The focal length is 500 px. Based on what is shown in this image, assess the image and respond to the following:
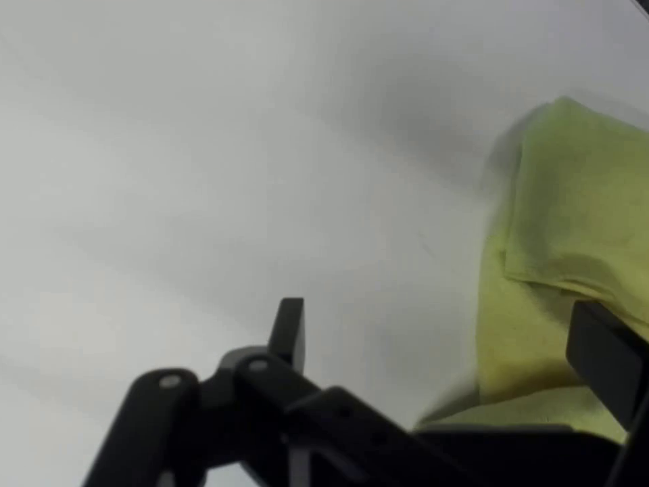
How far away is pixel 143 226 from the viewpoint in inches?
11.10

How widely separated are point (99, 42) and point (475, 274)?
237mm

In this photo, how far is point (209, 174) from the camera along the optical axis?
0.275 m

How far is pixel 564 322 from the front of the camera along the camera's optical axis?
0.266 m

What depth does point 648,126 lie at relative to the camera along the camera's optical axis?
0.257 metres

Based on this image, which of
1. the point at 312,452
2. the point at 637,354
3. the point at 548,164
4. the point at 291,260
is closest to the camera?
the point at 312,452

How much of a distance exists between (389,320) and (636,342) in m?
0.166

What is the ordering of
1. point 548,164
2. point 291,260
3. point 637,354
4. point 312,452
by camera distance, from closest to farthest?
point 312,452
point 637,354
point 548,164
point 291,260

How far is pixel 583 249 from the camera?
252 mm

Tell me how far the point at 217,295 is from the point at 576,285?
7.72 inches

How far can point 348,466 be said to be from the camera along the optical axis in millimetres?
81

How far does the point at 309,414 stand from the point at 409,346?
20.5 centimetres

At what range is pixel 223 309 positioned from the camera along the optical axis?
28.8 centimetres

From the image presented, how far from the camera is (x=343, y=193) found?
273mm

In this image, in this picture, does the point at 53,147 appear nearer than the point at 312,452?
No

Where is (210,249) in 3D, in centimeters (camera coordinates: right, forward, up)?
(-6.4, 28.2, -0.4)

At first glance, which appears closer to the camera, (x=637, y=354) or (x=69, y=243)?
(x=637, y=354)

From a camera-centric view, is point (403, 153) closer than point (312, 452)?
No

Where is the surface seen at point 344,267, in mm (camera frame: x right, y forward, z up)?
(11, 280, -14)

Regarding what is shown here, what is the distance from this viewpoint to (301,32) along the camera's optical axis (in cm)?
25.8

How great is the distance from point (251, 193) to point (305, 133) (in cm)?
4.4

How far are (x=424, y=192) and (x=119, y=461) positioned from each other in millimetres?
215

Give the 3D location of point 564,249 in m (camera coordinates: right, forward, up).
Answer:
(0.125, 0.253, -0.003)
